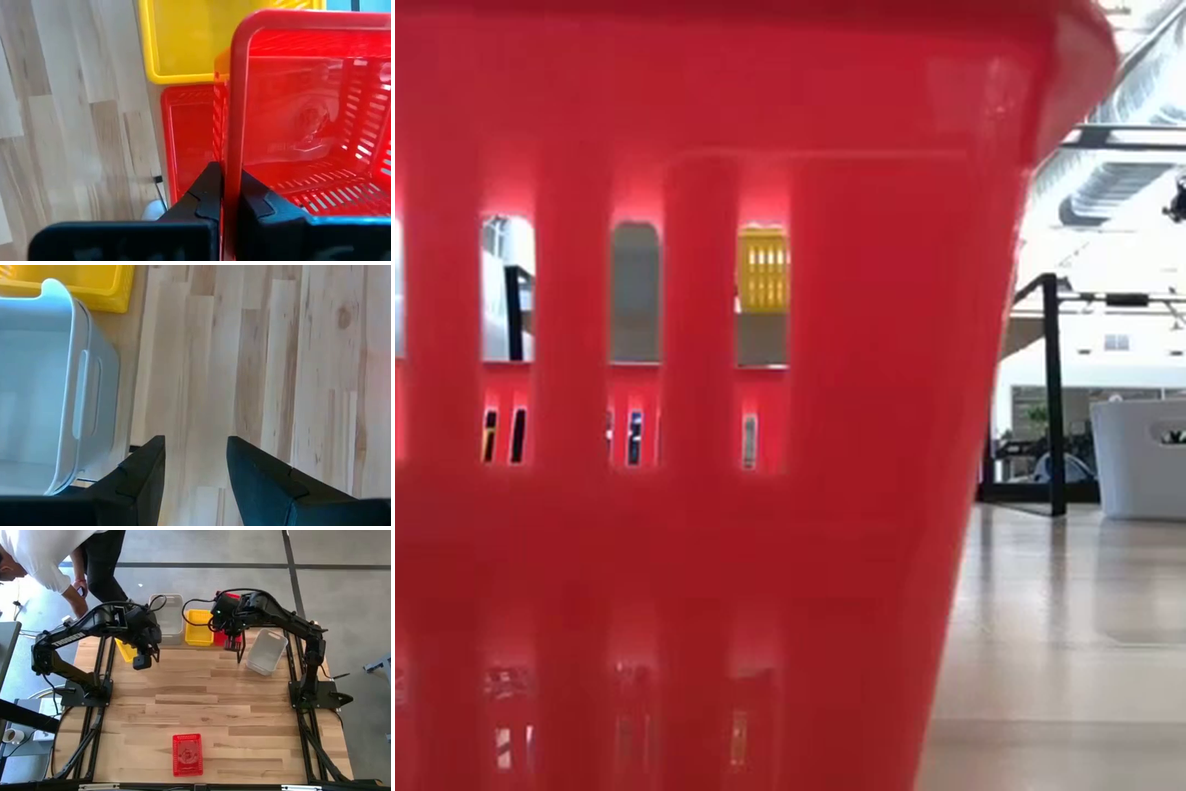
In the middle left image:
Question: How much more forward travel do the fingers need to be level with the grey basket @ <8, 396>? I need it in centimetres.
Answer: 14.5 cm

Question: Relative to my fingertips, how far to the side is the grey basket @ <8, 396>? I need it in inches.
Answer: left by 7.4 in

